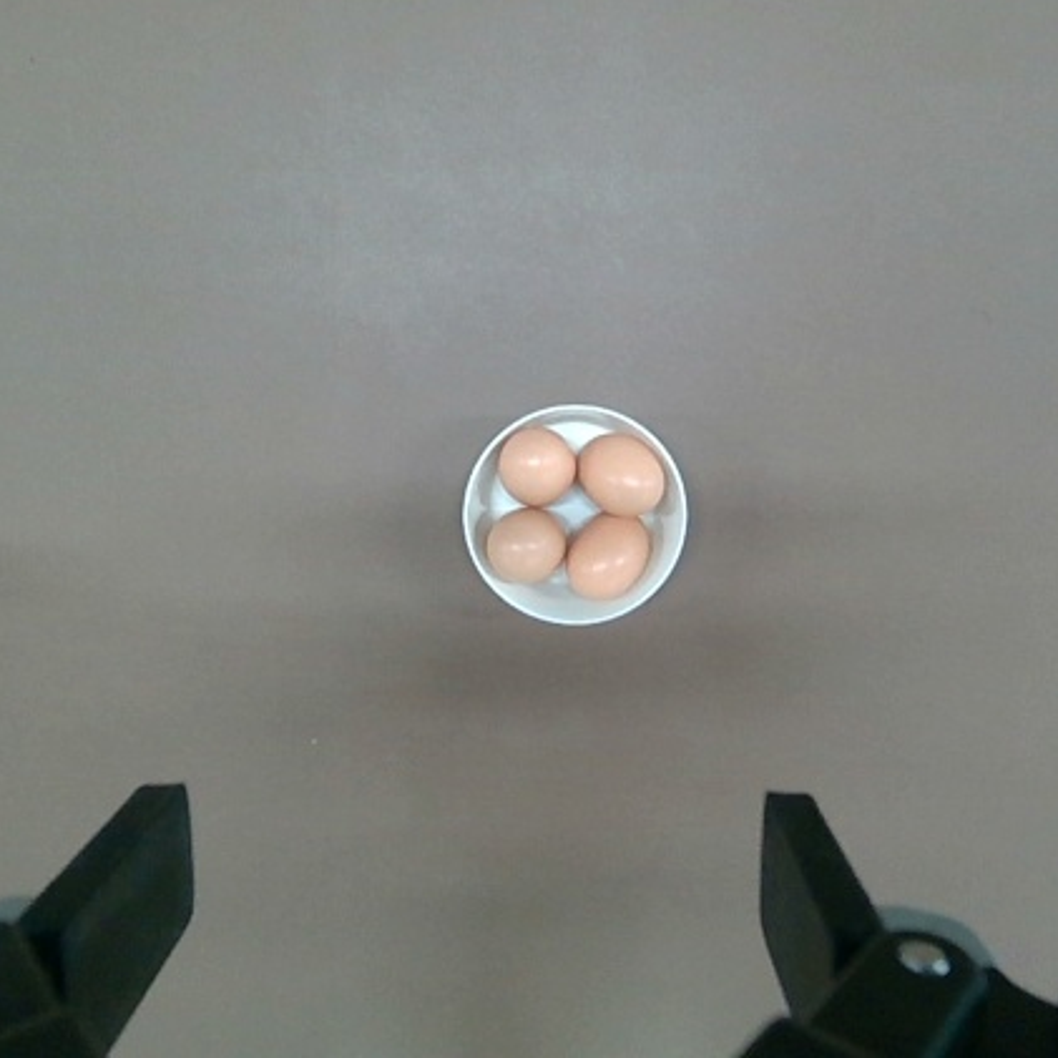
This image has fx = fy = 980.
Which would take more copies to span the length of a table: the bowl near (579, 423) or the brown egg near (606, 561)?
the brown egg
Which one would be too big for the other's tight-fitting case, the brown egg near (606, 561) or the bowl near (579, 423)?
the bowl
